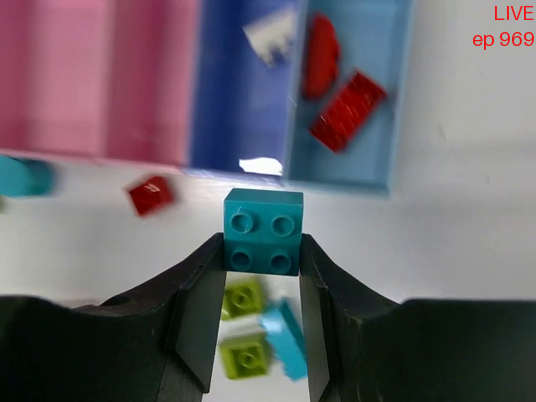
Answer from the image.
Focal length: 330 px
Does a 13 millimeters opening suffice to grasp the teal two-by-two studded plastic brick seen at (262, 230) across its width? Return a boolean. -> False
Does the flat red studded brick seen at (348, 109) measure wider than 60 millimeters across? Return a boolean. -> False
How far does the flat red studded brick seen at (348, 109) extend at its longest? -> 65 millimeters
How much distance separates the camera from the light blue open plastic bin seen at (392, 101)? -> 240 millimeters
